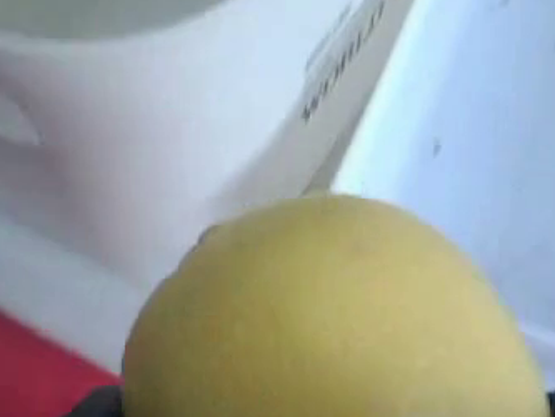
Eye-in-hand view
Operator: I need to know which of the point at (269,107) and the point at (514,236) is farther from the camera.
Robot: the point at (514,236)
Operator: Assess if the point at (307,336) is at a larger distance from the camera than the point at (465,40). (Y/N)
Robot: N
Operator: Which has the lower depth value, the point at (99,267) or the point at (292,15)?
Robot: the point at (292,15)
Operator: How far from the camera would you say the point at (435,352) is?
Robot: 93 mm
